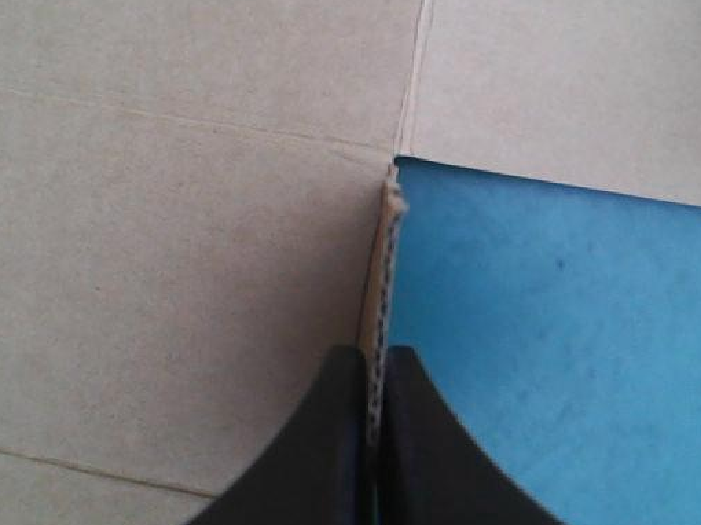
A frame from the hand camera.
Between point (259, 474) and point (535, 61), the lens is nearest to point (259, 474).
The depth of point (112, 57) is 190mm.
Measured in 3D, the distance from point (485, 146) to point (533, 290) is 44mm.
